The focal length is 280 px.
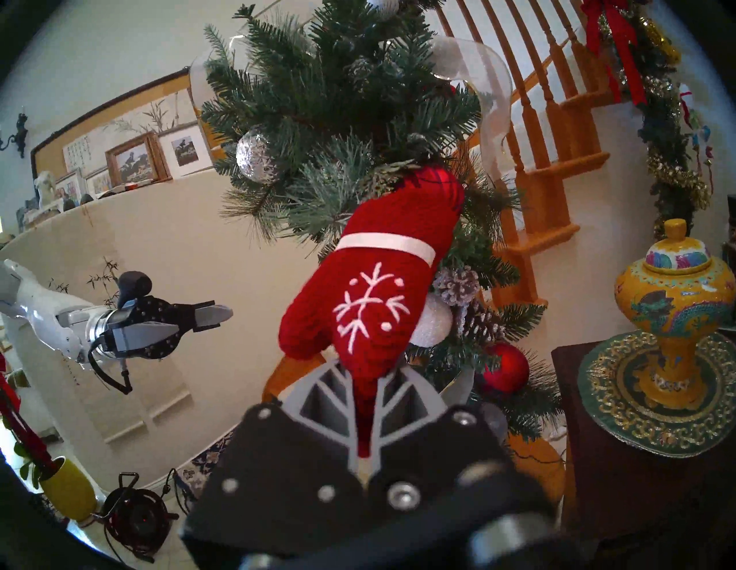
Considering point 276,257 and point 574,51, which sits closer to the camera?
point 574,51

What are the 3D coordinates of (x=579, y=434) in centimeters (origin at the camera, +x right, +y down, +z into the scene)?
(25.2, 17.7, 27.8)

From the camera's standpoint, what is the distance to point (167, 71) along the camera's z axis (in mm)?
1413

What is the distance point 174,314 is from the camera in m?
0.351

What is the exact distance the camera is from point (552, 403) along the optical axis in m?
0.378

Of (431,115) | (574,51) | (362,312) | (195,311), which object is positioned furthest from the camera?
(574,51)

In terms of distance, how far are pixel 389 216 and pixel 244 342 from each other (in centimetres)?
164.7

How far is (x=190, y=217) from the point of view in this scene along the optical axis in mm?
1394

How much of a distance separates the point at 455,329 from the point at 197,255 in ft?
4.838

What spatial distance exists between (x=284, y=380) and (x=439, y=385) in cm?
151.8

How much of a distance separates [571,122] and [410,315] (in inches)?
42.14

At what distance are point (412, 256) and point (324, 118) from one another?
0.769 ft

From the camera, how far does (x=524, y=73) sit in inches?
29.73

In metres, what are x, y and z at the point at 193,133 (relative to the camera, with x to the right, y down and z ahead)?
(-0.998, -0.877, 1.491)

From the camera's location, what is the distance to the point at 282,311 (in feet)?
5.649

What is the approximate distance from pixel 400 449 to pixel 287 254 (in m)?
1.728

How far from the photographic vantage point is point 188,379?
4.464 ft

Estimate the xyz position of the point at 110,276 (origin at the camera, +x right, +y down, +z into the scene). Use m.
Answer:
(-1.180, -0.027, 1.141)

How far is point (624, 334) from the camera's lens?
0.377m

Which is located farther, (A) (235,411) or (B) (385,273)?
(A) (235,411)

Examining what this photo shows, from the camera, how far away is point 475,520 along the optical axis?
0.140 ft

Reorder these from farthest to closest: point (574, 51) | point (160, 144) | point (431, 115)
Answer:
1. point (160, 144)
2. point (574, 51)
3. point (431, 115)

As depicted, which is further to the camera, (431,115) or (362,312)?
(431,115)
